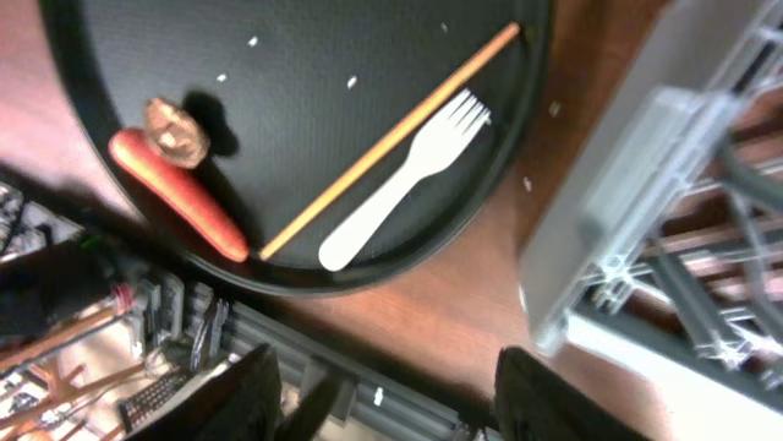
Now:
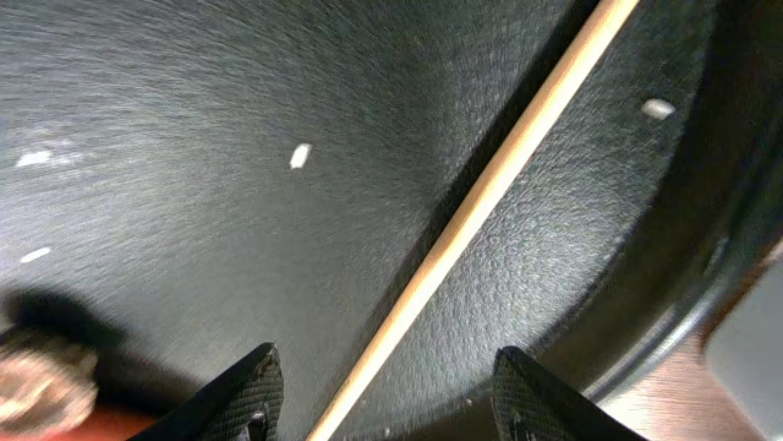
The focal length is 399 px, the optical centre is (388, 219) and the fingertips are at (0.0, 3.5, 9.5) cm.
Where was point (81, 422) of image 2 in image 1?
[190, 167]
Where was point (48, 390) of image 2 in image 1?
[189, 142]
